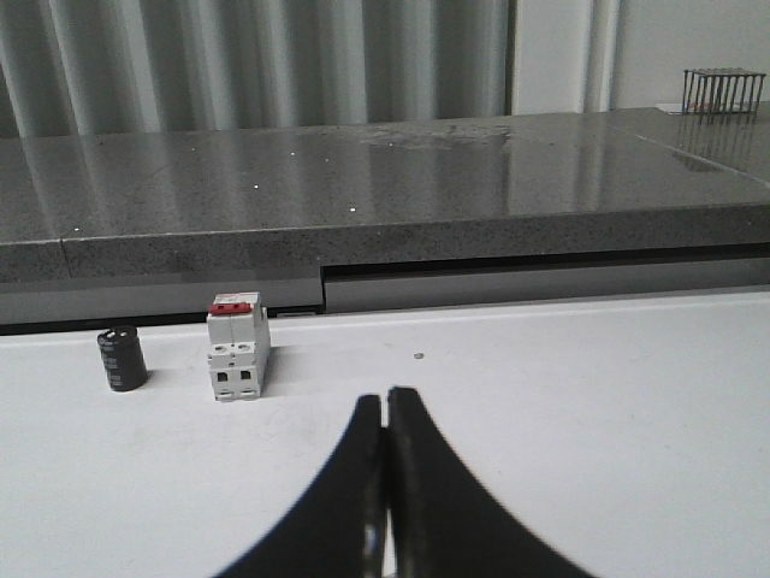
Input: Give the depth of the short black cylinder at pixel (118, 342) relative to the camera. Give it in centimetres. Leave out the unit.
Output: 46.9
